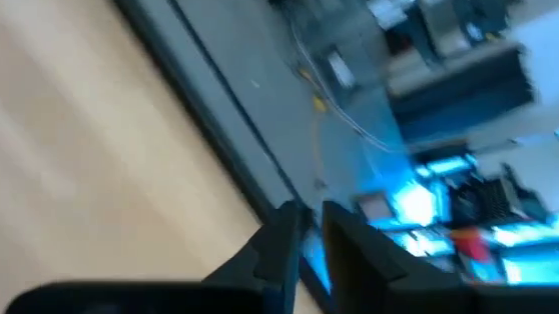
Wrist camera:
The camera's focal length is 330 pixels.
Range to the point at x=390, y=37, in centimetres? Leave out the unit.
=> 407.1
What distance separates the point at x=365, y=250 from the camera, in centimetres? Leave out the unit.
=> 7.2
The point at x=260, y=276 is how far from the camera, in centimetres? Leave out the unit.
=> 6.0
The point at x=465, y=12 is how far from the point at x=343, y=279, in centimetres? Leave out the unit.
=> 338.5
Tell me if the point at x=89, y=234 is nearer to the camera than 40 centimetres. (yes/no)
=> Yes.
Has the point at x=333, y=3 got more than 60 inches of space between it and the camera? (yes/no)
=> Yes.
